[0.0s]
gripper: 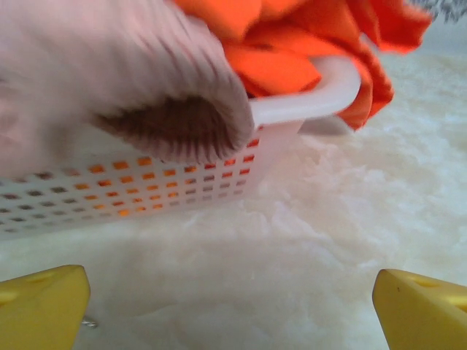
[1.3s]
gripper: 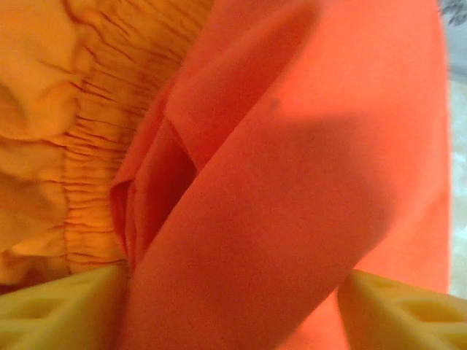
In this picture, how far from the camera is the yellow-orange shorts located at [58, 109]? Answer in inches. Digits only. 5
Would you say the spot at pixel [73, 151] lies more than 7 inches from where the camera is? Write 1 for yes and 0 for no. 0
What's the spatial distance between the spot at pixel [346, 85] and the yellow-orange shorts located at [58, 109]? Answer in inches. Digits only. 4
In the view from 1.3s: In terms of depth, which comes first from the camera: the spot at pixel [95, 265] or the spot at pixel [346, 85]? spot at pixel [346, 85]
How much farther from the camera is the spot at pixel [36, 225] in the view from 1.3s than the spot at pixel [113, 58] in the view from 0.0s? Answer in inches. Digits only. 2
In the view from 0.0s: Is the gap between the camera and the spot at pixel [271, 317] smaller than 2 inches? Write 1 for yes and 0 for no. 0
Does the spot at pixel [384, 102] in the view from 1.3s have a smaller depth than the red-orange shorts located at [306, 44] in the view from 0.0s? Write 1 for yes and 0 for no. 1
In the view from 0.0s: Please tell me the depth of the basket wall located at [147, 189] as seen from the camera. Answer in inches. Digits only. 6
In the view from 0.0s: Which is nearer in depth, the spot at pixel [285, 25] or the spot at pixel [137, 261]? spot at pixel [285, 25]
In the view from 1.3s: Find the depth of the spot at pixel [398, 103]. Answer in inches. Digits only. 4
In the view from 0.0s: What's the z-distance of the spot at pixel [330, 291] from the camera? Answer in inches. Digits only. 7
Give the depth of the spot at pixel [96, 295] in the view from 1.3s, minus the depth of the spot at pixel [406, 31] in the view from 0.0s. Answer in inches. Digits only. -3
